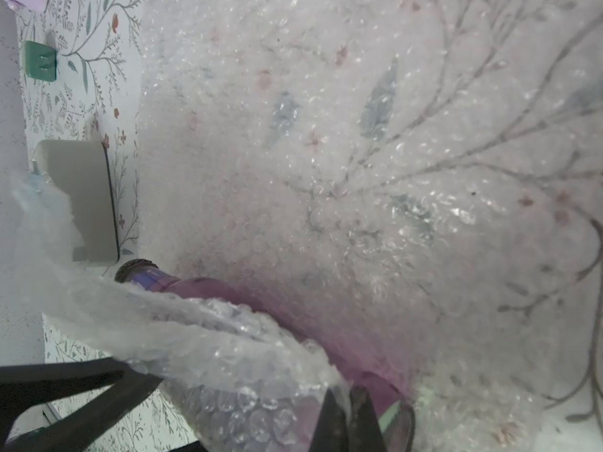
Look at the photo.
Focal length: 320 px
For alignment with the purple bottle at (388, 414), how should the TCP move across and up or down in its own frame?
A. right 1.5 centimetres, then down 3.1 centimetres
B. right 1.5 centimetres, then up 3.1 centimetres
A
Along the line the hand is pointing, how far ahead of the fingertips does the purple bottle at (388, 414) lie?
2.0 centimetres
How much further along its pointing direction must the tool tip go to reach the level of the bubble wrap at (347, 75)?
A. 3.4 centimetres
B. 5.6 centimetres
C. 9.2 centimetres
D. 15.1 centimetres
C
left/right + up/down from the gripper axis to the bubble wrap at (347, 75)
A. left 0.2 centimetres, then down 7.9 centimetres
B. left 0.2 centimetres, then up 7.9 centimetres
B
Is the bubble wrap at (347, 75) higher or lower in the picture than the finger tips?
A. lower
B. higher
B
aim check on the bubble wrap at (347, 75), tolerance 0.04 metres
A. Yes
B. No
B
